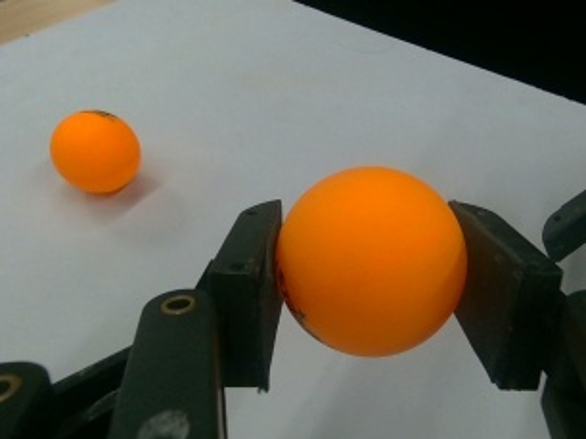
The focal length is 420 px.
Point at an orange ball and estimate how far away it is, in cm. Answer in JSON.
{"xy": [94, 140], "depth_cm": 19.3}
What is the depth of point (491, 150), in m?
0.283
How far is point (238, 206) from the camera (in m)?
0.223
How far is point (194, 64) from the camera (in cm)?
30.6
